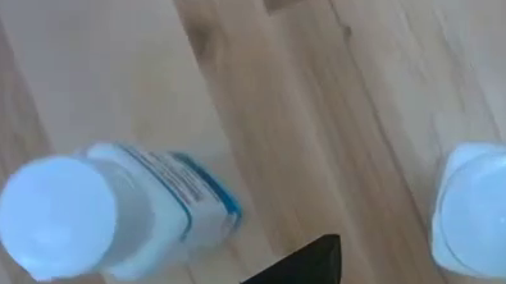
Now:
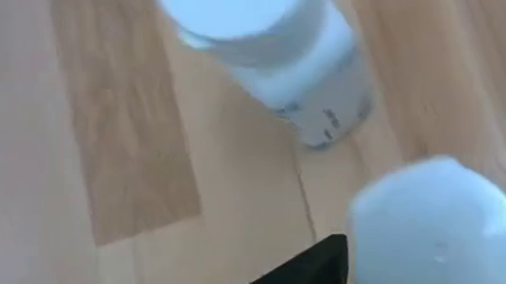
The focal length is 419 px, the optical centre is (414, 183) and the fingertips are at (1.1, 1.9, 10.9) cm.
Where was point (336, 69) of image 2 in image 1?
[178, 239]
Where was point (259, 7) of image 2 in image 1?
[81, 240]
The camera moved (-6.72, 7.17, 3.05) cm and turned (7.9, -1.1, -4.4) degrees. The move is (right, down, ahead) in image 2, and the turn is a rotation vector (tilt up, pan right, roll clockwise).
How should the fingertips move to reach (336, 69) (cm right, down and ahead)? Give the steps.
Same point in image 1: (178, 239)
Lens distortion: small
With the camera's turn undone = (178, 239) rotated by (-7.9, 1.1, 4.4) degrees = (177, 280)
Shift in y = 280 − 69 = 211 px
Pixels from centre = 280 − 183 = 97 px
Depth = (focal length × move down − pixels from centre × move ahead) / shift = (419 × 7.17 − 97 × 3.05) / 211 = (3004.23 − 295.85) / 211 = 2708.38 / 211 = 12.8 cm
Right of the camera = (x − centre x) × depth / focal length = (336 − 414) × 12.8 / 419 = -2.4 cm
Down from the camera = (y − centre y) × depth / focal length = (69 − 183) × 12.8 / 419 = -3.5 cm
Offset = (right, down, depth) − fingertips = (-2.4, -3.5, 12.8) − (1.1, 1.9, 10.9) = (-3.5, -5.4, 1.9) cm
Between the fingers? no
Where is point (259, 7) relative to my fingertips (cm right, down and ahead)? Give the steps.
Same point in image 1: (81, 240)
Lens distortion: small
With the camera's turn undone = (81, 240) rotated by (-7.9, 1.1, 4.4) degrees = (80, 273)
Shift in y = 273 − 7 = 266 px
Pixels from centre = 273 − 183 = 90 px
Depth = (focal length × move down − pixels from centre × move ahead) / shift = (419 × 7.17 − 90 × 3.05) / 266 = (3004.23 − 274.5) / 266 = 2729.73 / 266 = 10.3 cm
Right of the camera = (x − centre x) × depth / focal length = (259 − 414) × 10.3 / 419 = -3.8 cm
Down from the camera = (y − centre y) × depth / focal length = (7 − 183) × 10.3 / 419 = -4.3 cm
Offset = (right, down, depth) − fingertips = (-3.8, -4.3, 10.3) − (1.1, 1.9, 10.9) = (-4.9, -6.2, -0.6) cm
Between the fingers? no
